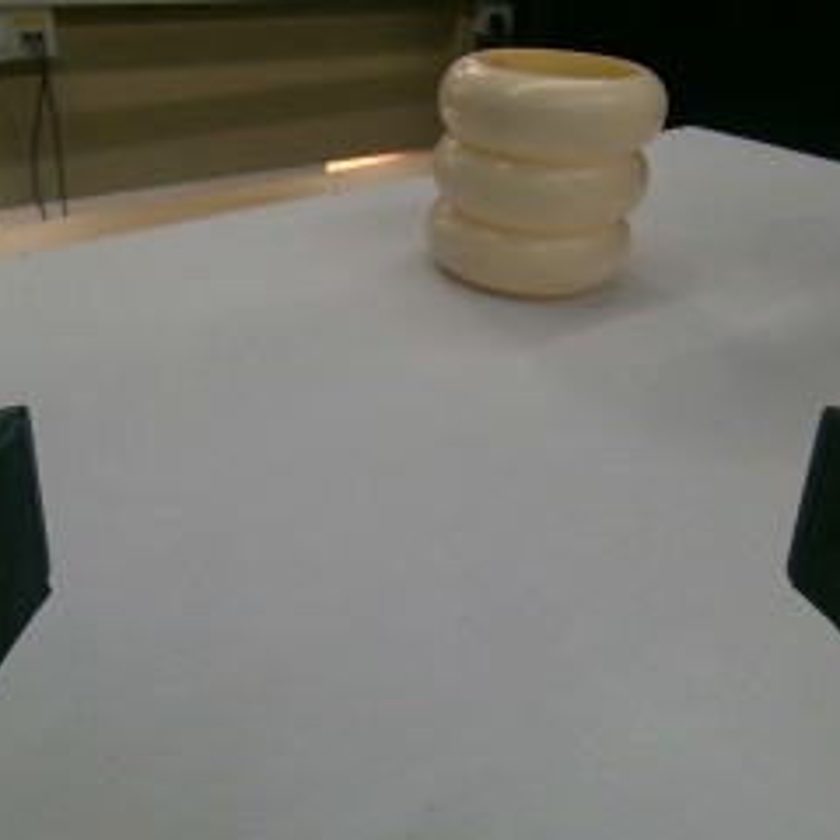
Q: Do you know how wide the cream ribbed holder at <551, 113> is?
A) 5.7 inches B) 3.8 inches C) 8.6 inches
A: B) 3.8 inches
